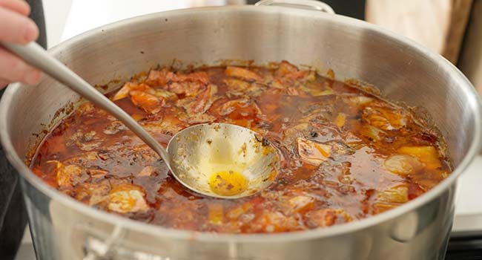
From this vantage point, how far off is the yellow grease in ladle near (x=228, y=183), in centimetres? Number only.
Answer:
71.9
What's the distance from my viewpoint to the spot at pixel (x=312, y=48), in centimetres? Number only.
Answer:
84.3
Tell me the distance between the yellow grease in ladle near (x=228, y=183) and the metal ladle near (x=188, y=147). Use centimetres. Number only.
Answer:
4.7
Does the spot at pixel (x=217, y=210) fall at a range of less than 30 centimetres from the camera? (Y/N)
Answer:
N
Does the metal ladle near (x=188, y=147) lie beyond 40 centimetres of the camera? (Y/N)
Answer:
Y
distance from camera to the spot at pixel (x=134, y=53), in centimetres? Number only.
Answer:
82.9
